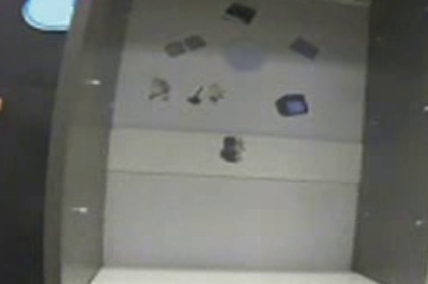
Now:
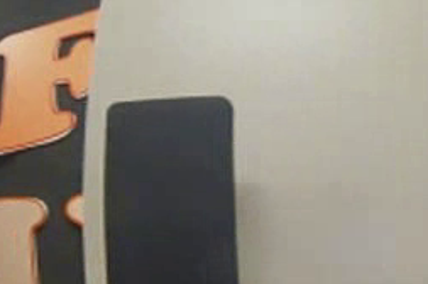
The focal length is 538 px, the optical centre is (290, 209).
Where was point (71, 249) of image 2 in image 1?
out of view
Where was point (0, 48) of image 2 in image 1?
out of view
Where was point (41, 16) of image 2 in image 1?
out of view
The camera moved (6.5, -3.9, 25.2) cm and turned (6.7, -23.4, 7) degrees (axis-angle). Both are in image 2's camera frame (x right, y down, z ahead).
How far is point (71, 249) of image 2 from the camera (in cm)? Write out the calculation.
Match in image 1: out of view, so can't triangulate
Depth by eye ≈ 81.0 cm
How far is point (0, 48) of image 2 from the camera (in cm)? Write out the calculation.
Match in image 1: out of view, so can't triangulate
Depth by eye ≈ 90.0 cm
